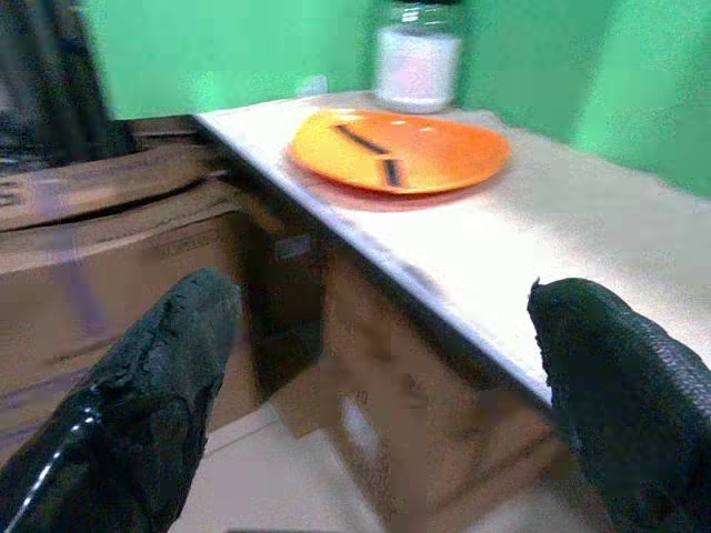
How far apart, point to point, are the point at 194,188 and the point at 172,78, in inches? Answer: approximately 10.8 inches
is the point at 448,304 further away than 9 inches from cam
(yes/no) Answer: yes
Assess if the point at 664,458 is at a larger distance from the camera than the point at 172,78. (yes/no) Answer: no
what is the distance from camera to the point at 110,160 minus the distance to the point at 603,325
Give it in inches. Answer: approximately 31.3 inches
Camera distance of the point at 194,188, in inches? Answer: approximately 31.5 inches
